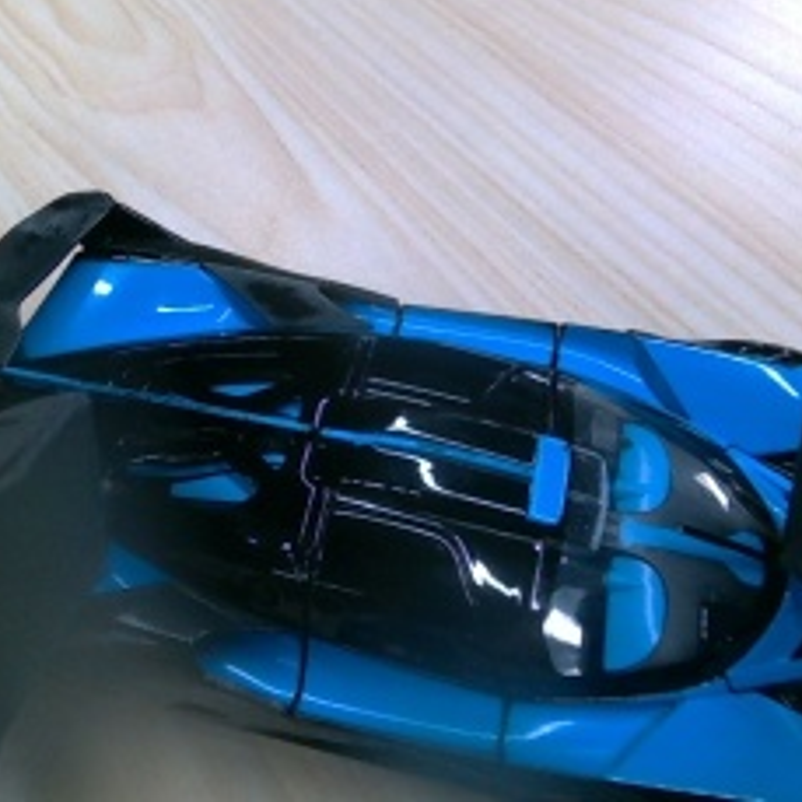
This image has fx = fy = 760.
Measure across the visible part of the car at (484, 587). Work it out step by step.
Actual span ≈ 6.0 cm
Endpoints: (450, 752), (540, 324)
Span in the image = sqrt((540 - 450)^2 + (752 - 324)^2) = 437 px
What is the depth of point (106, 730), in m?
0.108
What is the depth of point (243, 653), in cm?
9.0
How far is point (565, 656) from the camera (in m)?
0.087
